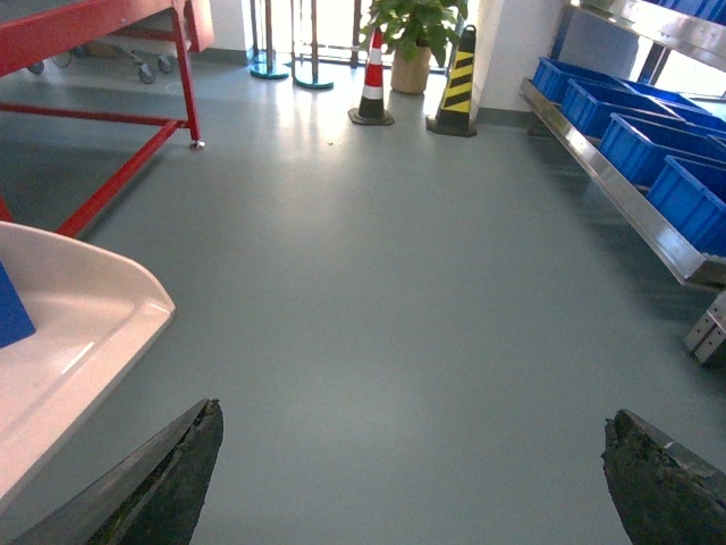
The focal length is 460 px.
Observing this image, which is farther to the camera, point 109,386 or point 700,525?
point 109,386

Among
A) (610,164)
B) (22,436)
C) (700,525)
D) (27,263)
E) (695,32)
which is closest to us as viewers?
(700,525)

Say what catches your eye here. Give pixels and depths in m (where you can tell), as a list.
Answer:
- red table (85, 34)
- shelf (635, 204): 1.775 m

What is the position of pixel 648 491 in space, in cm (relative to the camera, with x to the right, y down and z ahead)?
(5.2, 3.9, 8.4)

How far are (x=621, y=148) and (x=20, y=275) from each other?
218.2 centimetres

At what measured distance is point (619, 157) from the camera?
1947mm

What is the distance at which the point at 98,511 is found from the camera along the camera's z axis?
0.217 ft

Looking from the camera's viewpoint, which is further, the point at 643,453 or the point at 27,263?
the point at 27,263

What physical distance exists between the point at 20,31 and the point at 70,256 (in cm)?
134.6

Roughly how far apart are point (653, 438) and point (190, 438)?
0.090 m

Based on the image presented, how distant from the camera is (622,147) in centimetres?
193.9

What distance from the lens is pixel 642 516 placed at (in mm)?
87

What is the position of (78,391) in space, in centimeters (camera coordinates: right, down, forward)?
(-15.3, 5.6, 23.4)

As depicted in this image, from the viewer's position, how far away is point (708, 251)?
59.21 inches

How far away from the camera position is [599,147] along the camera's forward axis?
2.106 metres

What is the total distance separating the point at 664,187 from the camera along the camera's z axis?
1672mm

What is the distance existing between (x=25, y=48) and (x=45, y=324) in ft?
4.502

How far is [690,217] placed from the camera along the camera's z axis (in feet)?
5.037
